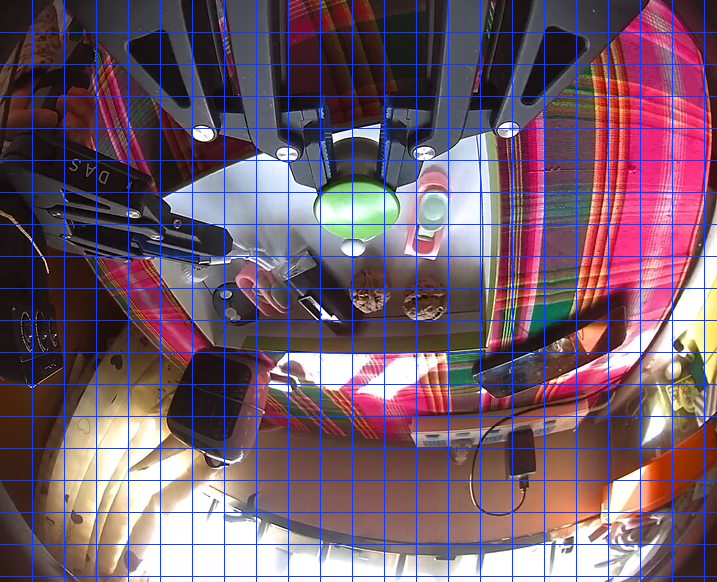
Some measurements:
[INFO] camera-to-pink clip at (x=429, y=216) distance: 12.8 centimeters
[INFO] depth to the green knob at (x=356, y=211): 10.2 centimeters
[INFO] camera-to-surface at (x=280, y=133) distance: 6.9 centimeters
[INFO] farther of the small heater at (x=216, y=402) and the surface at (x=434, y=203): The small heater at (x=216, y=402)
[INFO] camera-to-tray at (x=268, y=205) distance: 16.8 centimeters
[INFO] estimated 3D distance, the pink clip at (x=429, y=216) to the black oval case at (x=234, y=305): 17.2 centimeters
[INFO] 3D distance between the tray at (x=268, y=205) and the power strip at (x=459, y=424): 33.1 centimeters
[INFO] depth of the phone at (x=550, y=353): 19.5 centimeters
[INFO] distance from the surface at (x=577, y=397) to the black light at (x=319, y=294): 35.8 centimeters
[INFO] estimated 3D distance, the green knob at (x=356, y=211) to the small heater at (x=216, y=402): 26.9 centimeters
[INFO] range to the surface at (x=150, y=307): 30.2 centimeters
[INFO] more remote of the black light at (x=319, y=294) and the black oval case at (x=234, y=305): The black oval case
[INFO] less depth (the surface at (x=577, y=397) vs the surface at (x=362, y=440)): The surface at (x=577, y=397)
